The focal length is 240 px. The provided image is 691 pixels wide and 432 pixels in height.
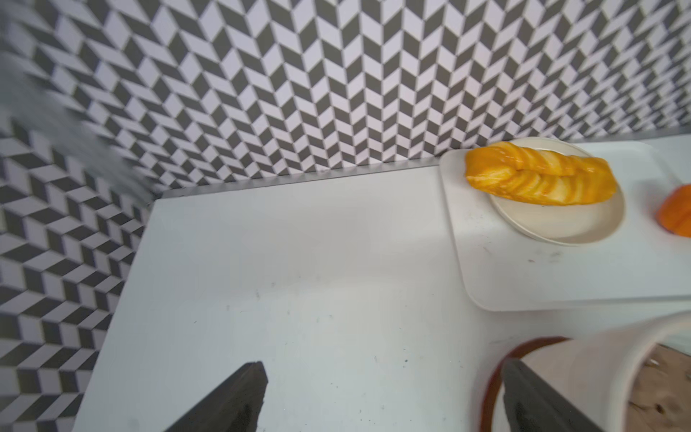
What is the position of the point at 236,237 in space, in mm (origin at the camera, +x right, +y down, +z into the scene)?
(-202, 15, 388)

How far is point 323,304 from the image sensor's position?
0.324m

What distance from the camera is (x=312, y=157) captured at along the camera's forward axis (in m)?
0.430

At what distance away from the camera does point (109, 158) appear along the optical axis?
373 mm

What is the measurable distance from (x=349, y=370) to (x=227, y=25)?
39.9cm

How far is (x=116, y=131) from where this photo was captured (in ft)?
1.171

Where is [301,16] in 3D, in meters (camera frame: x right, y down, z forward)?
(-0.069, -0.227, 0.275)

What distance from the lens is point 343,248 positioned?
1.186 feet

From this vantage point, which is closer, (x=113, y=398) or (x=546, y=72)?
(x=113, y=398)

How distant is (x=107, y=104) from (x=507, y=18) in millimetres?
530

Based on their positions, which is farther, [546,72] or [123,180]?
[123,180]

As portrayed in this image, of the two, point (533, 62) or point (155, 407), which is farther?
point (533, 62)

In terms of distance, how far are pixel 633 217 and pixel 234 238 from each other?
2.013 ft

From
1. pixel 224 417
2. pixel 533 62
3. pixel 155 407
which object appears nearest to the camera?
pixel 224 417

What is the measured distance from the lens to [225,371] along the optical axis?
0.296 meters

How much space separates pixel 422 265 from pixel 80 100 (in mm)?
500

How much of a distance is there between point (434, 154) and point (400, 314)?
0.937 ft

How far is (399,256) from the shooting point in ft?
1.140

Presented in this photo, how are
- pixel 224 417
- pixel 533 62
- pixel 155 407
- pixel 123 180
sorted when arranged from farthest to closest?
pixel 123 180 > pixel 533 62 > pixel 155 407 > pixel 224 417

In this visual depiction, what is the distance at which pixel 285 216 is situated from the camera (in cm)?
40.1

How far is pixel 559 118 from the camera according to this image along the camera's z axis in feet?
1.352

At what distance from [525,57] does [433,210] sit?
0.229 m

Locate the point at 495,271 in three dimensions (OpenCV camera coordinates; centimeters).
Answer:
(17.7, 5.3, 32.3)
